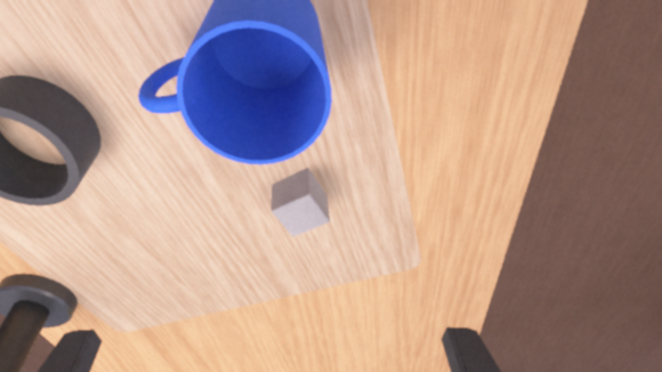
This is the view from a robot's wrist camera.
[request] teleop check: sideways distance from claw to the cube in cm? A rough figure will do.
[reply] Right 1 cm.
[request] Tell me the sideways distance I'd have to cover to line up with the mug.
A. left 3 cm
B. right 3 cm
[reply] A
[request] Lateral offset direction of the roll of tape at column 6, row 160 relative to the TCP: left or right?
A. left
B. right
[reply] A
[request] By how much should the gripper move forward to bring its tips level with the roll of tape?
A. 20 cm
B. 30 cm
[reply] A
